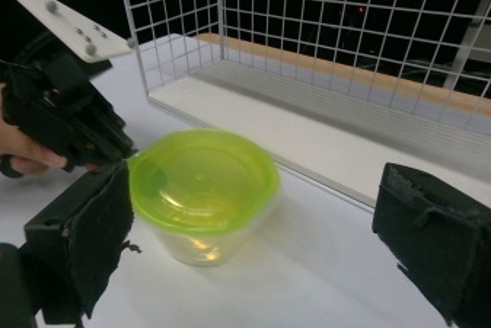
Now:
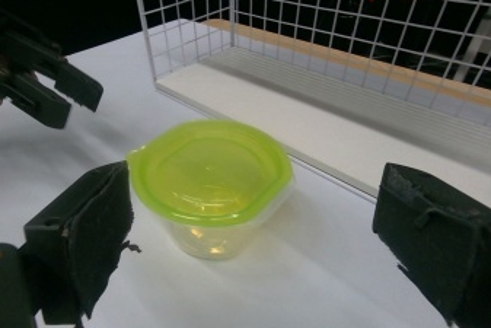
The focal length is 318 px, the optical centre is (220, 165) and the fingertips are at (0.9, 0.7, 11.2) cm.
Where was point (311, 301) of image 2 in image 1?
[301, 304]
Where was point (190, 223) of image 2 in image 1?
[180, 231]
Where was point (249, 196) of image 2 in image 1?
[239, 204]
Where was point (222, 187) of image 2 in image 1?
[212, 195]
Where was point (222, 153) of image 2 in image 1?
[211, 162]
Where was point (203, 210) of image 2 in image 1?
[193, 218]
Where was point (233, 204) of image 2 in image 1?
[223, 212]
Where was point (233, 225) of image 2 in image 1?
[224, 232]
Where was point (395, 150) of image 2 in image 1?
[380, 156]
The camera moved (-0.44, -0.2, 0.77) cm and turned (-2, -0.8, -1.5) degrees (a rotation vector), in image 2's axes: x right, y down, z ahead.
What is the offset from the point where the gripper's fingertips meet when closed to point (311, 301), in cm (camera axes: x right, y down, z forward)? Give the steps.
Match in image 1: (301, 304)
Lens distortion: small
Without the rotation = (301, 304) rotated by (2, 0.8, 1.5) degrees = (301, 294)
Shift in x = 301 - 311 = -10 px
Pixels from centre = 301 - 220 = 81 px
Depth = (focal length * move right - pixels from centre * move ahead) / shift = (318 * (-0.44) - 81 * 0.77) / (-10) = (-139.92 - 62.37) / (-10) = -202.29 / (-10) = 20.2 cm
Right of the camera = (x - centre x) * depth / focal length = (311 - 220) * 20.2 / 318 = 5.8 cm
Down from the camera = (y - centre y) * depth / focal length = (301 - 165) * 20.2 / 318 = 8.6 cm
Offset = (right, down, depth) - fingertips = (5.8, 8.6, 20.2) - (0.9, 0.7, 11.2) = (4.9, 7.9, 9.0) cm
If I closed now, would that point be between the fingertips? no
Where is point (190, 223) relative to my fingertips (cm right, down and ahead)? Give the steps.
Match in image 1: (180, 231)
Lens distortion: small
Without the rotation = (180, 231) rotated by (2, 0.8, 1.5) degrees = (183, 218)
Shift in x = 183 - 190 = -7 px, too small to triangulate
Depth ≈ 17.7 cm
Right of the camera = (x - centre x) * depth / focal length = (190 - 220) * 17.7 / 318 = -1.7 cm
Down from the camera = (y - centre y) * depth / focal length = (223 - 165) * 17.7 / 318 = 3.2 cm
Offset = (right, down, depth) - fingertips = (-1.7, 3.2, 17.7) - (0.9, 0.7, 11.2) = (-2.6, 2.5, 6.5) cm
If I closed now, would that point be between the fingertips? no
